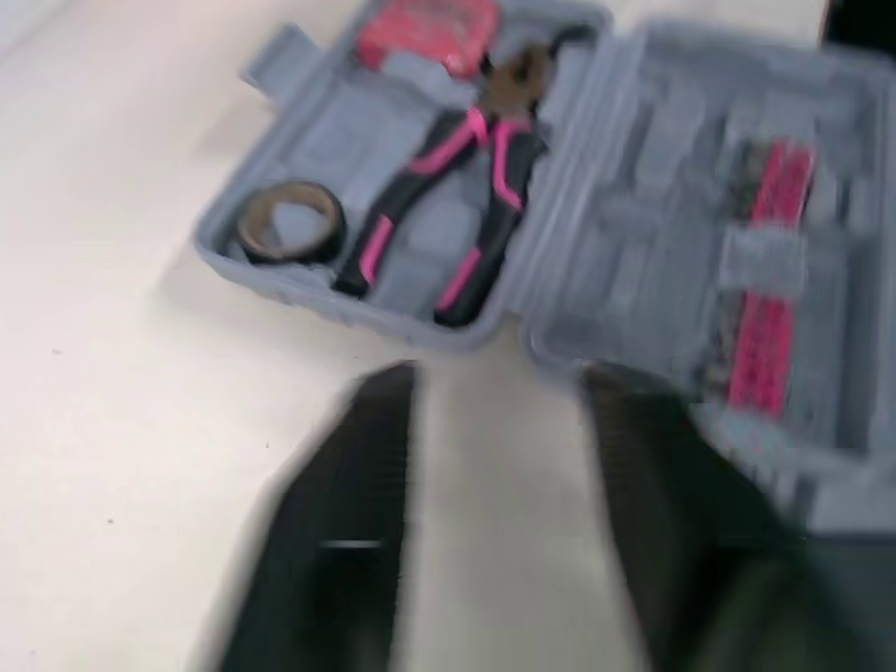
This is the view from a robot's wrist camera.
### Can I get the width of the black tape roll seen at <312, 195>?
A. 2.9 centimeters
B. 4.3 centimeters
B. 4.3 centimeters

